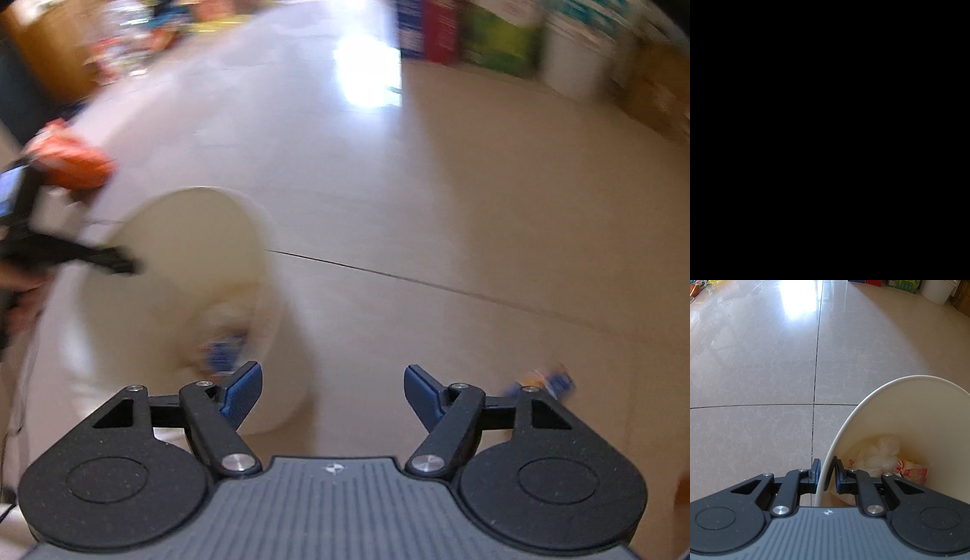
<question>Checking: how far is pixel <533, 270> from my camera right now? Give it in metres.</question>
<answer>about 0.495 m</answer>
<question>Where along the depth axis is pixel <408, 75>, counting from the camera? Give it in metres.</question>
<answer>about 0.819 m</answer>
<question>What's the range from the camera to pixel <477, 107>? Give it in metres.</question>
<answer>about 0.712 m</answer>
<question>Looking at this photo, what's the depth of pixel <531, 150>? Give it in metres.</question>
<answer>about 0.623 m</answer>
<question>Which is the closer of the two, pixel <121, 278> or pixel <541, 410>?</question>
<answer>pixel <541, 410></answer>
